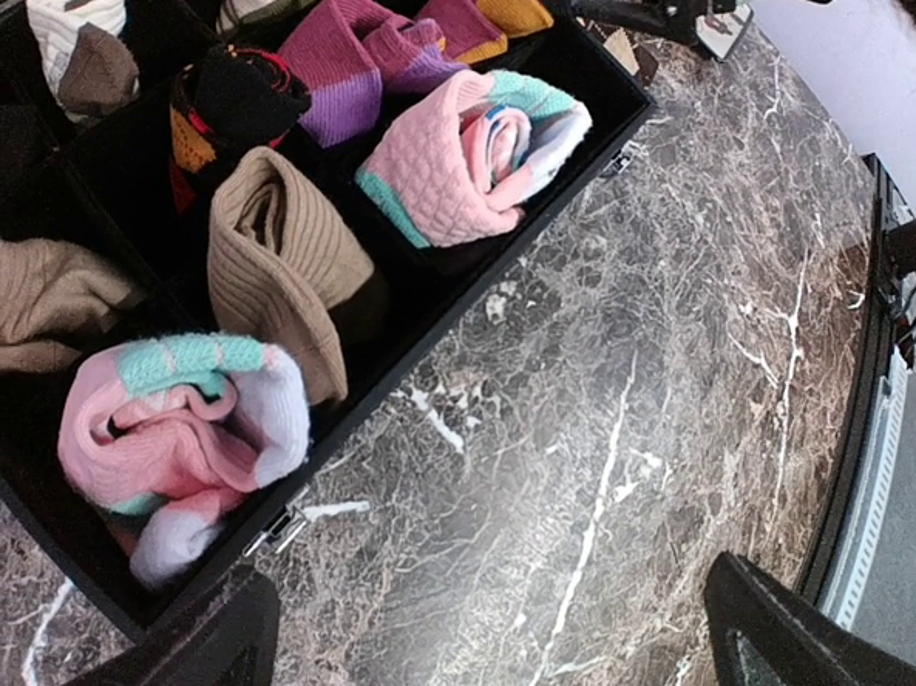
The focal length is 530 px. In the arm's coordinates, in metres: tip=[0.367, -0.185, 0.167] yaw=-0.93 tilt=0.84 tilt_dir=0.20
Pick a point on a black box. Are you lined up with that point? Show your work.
Black box: pixel (125, 187)
Where the gripper would land, going straight down: (350, 533)
Error right in the picture ≈ -0.121 m
Error up in the picture ≈ 0.142 m
Picture right, in the arm's axes = (cos(yaw), sin(yaw)) = (cos(-0.93), sin(-0.93)) = (0.598, -0.802)
Picture up, in the arm's axes = (-sin(yaw), cos(yaw)) = (0.802, 0.598)
Move = error right * picture right + error up * picture up = -0.121 * (0.598, -0.802) + 0.142 * (0.802, 0.598) = (0.042, 0.182) m
Goal = tip + move = (0.367, -0.185) + (0.042, 0.182) = (0.409, -0.003) m
Length of the move = sqrt(0.042^2 + 0.182^2) = 0.187 m
Lined up (within 0.02 m)? 0.187 >= 0.02, so no
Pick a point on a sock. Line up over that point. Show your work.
Sock: pixel (238, 99)
Where the gripper would land, going straight down: (350, 533)
Error right in the picture ≈ -0.067 m
Error up in the picture ≈ 0.143 m
Picture right, in the arm's axes = (cos(yaw), sin(yaw)) = (cos(-0.93), sin(-0.93)) = (0.598, -0.802)
Picture up, in the arm's axes = (-sin(yaw), cos(yaw)) = (0.802, 0.598)
Move = error right * picture right + error up * picture up = -0.067 * (0.598, -0.802) + 0.143 * (0.802, 0.598) = (0.075, 0.139) m
Goal = tip + move = (0.367, -0.185) + (0.075, 0.139) = (0.442, -0.046) m
Length of the move = sqrt(0.075^2 + 0.139^2) = 0.158 m
Lined up before moving (within 0.02 m)? 0.158 >= 0.02, so no
